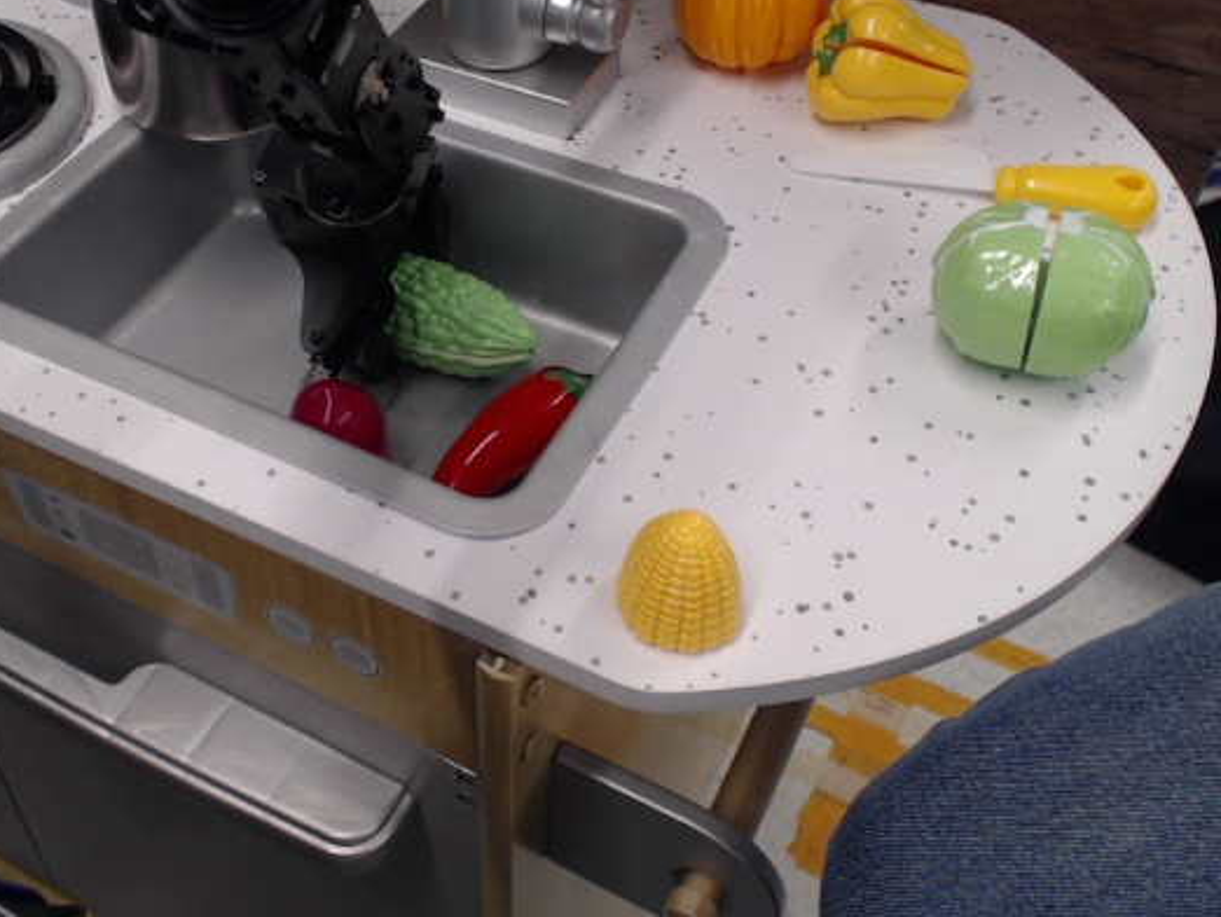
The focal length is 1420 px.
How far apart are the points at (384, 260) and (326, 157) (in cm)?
6.8
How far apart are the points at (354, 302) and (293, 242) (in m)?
0.03
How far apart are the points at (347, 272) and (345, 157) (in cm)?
7.8
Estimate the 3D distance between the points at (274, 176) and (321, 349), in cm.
6.6
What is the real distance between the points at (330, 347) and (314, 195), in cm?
5.9
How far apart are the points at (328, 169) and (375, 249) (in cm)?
4.6
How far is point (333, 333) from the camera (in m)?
0.53
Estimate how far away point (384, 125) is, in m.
0.45
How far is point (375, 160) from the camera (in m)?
0.47
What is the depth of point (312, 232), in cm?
52.4
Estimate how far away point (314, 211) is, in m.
0.50
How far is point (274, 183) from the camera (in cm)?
50.5
